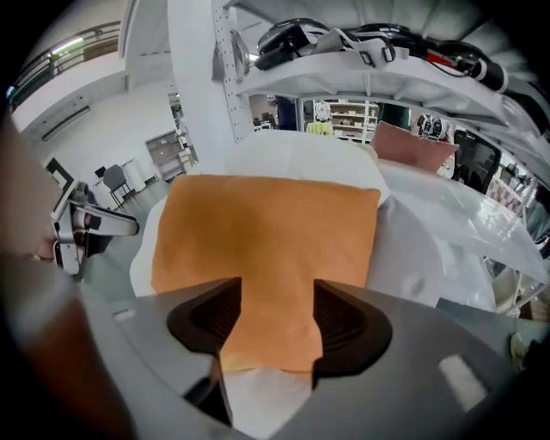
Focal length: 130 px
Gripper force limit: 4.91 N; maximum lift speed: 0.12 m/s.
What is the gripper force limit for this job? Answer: The gripper force limit is 4.91 N.
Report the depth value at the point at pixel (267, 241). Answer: 18.2 centimetres
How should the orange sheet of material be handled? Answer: Grip it gently by an edge and lift it slowly so that it doesn't crease or slip.
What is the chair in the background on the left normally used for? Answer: Sitting on
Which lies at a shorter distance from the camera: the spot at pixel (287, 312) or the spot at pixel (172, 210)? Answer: The spot at pixel (287, 312)
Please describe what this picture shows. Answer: A gripper with dark fingertips is at a piece of orange material lying on a white surface, with metal shelving and a bright white room behind it.
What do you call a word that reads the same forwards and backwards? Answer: It is called a palindrome.
